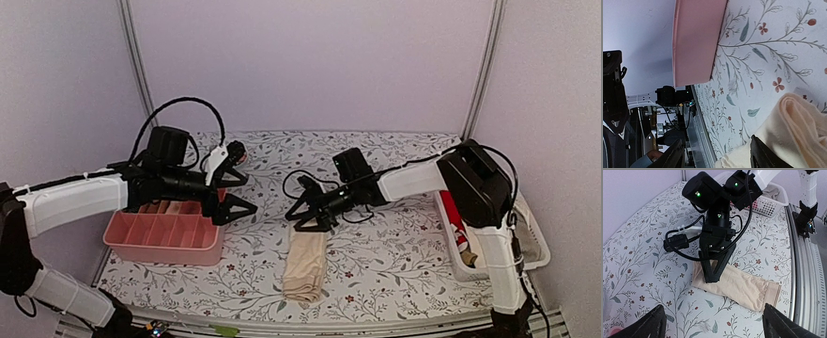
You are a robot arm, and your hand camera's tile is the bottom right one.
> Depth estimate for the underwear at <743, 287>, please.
29.2 centimetres
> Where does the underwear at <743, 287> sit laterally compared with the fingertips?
right by 7.4 centimetres
